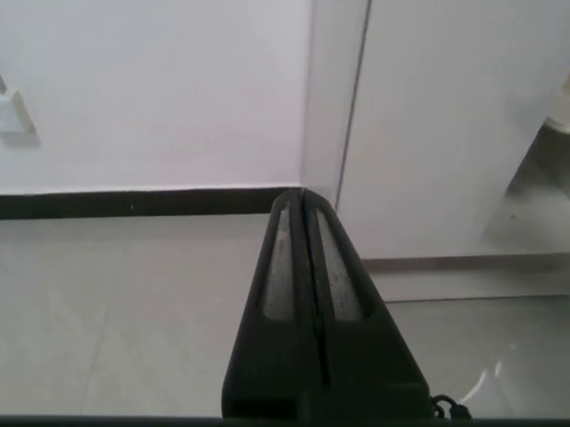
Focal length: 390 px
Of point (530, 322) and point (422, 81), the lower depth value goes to point (422, 81).
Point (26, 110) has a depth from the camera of 71.0 cm.
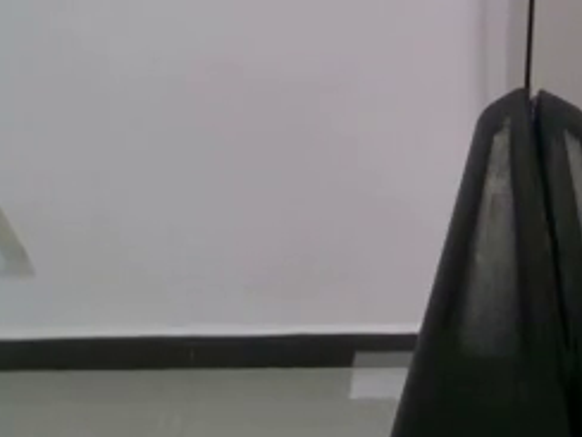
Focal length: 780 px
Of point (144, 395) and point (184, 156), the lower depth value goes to point (184, 156).
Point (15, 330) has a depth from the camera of 112.7 cm.
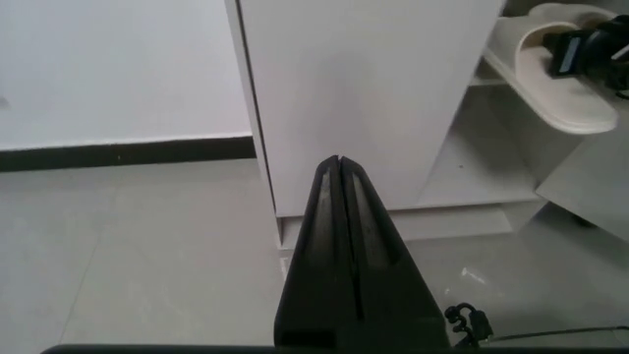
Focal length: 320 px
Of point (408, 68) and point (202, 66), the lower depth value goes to point (408, 68).
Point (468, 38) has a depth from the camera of 33.0 cm.
